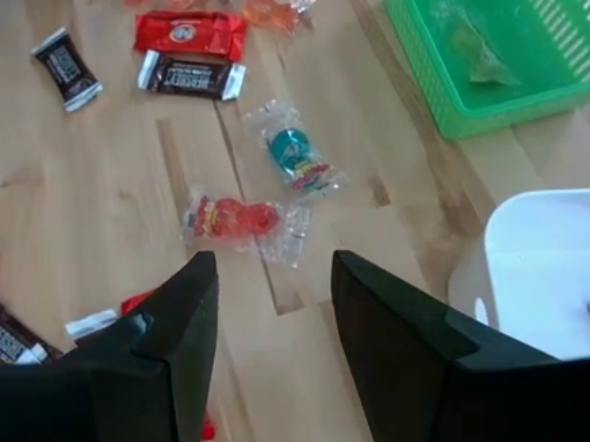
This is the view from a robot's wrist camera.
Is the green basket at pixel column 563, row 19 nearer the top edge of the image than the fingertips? yes
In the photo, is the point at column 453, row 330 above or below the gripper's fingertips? below
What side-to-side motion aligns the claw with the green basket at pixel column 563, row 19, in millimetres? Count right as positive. +189
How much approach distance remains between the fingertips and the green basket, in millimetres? 201
